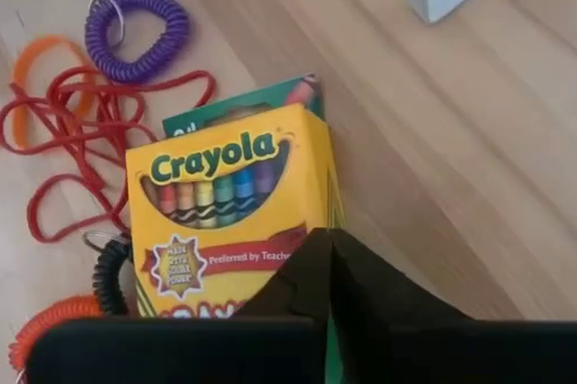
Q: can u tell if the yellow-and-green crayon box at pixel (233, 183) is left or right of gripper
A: Left.
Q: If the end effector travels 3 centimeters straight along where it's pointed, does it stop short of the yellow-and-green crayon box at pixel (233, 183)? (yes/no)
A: No.
